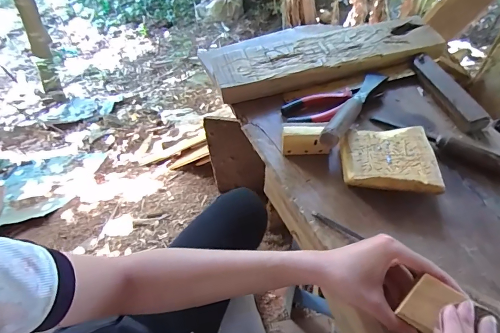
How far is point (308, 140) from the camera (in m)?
0.53
